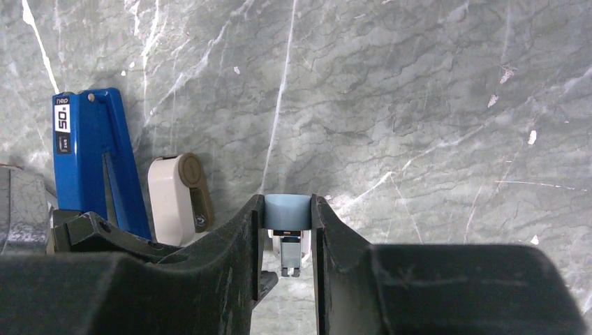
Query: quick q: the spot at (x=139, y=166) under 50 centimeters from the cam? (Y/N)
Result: Y
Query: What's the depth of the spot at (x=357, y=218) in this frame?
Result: The depth is 21.5 centimeters.
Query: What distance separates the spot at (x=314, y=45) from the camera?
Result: Looks like 19.1 centimeters.
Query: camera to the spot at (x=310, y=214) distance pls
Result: 14.0 centimeters or so.
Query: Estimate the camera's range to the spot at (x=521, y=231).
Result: Roughly 19.1 centimeters.
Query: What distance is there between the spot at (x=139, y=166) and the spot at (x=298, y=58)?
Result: About 15.8 centimeters apart.
